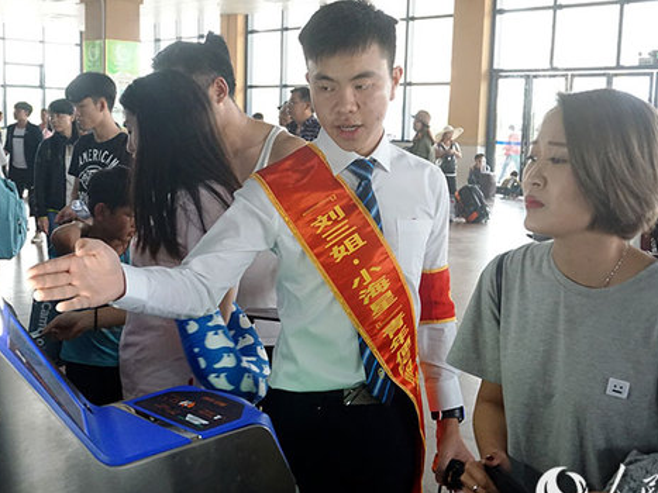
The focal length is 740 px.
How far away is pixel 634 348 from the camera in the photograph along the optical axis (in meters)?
1.07

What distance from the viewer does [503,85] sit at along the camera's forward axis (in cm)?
1277

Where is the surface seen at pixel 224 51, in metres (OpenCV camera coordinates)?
(-0.32, -0.60, 2.27)

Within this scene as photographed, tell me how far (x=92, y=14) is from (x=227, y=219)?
10.8 metres

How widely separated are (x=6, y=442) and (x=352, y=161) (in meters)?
0.84

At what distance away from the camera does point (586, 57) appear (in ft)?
39.2

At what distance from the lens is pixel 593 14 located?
11823 millimetres

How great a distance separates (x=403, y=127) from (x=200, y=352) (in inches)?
541

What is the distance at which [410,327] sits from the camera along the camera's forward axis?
4.72 feet

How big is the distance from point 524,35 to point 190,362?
40.7ft

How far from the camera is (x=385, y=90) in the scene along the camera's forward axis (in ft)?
4.75

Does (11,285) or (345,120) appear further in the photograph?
(11,285)

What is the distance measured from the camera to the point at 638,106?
1.11m

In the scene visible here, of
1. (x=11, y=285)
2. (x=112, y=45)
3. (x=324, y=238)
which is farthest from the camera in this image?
(x=112, y=45)

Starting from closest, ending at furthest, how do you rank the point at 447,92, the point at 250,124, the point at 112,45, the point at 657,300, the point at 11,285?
the point at 657,300, the point at 250,124, the point at 11,285, the point at 112,45, the point at 447,92

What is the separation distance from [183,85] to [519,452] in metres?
1.02

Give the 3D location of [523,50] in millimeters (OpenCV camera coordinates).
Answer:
(3329, -3366, 12605)

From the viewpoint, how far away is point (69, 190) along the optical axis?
4643mm

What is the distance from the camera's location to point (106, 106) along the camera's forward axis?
11.9 feet

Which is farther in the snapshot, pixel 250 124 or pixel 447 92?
pixel 447 92

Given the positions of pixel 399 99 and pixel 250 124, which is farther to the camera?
pixel 399 99

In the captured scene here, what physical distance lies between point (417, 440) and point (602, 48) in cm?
1173

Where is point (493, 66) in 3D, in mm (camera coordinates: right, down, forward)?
(2855, -3112, 12758)
